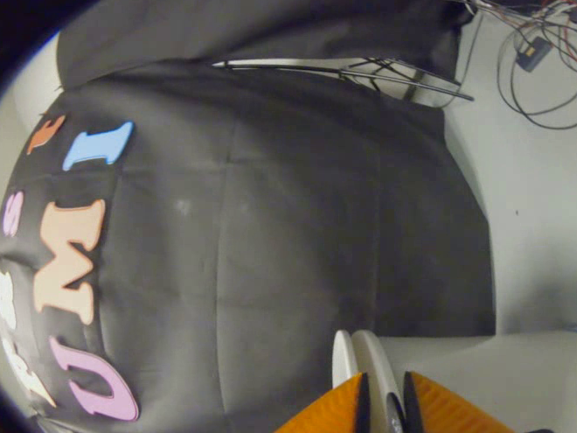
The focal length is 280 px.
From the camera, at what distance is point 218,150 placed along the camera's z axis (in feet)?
2.073

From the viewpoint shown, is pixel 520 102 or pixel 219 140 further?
pixel 219 140

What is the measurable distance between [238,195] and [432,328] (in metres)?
0.505

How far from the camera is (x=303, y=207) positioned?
0.562 metres

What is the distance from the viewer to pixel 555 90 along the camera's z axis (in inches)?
8.99

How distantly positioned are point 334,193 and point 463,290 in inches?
13.58

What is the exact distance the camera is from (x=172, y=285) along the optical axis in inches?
23.31

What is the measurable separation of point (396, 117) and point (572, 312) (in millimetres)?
608

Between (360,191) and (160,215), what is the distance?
0.471 metres

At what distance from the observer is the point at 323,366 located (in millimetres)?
490

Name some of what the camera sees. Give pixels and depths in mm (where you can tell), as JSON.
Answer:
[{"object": "black cloth wall", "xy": [275, 235], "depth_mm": 560}, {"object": "thin metal rod", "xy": [345, 71]}, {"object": "white floor", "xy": [564, 218], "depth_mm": 233}, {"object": "toilet lid", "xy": [373, 353]}, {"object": "small box", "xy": [533, 53]}]

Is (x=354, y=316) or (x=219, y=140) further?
(x=219, y=140)

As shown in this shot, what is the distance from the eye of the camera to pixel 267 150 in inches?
23.86

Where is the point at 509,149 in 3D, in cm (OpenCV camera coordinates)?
(37.0, -15.6, 37.3)

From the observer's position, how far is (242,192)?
59.5 centimetres

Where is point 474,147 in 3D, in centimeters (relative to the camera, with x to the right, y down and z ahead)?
(39.7, -19.6, 51.7)

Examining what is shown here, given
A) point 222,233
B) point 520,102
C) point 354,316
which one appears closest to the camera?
point 520,102

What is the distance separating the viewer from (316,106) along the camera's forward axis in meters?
0.632
